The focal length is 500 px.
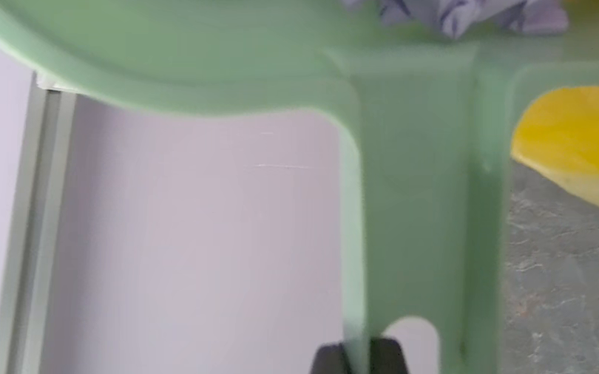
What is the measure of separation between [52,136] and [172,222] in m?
0.119

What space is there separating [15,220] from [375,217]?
14.07 inches

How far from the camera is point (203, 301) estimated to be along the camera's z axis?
47.2cm

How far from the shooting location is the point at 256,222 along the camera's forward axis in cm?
48.9

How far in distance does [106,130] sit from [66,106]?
42 millimetres

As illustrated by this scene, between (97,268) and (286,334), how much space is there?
182mm

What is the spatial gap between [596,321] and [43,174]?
42.8cm

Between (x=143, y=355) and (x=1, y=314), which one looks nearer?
(x=1, y=314)

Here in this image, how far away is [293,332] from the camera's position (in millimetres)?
510

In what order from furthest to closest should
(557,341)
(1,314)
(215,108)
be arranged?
1. (557,341)
2. (1,314)
3. (215,108)

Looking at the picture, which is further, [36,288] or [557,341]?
[557,341]

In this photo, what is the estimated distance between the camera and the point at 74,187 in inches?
16.20

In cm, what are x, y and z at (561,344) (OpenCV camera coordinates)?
(21.7, 11.8, 42.0)

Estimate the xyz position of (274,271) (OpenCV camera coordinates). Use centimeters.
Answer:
(-2.1, 7.1, 50.0)

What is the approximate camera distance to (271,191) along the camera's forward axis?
19.45 inches

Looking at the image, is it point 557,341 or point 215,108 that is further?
point 557,341

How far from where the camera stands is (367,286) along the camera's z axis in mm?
88

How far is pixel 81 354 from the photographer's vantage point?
42.7 cm

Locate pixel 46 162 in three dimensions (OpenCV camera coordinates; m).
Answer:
(-0.182, -0.020, 0.384)

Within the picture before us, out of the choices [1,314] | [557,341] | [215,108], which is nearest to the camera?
[215,108]

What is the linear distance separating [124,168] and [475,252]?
38.4cm

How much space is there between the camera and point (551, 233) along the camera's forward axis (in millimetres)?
425

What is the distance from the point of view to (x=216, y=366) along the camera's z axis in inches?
18.95
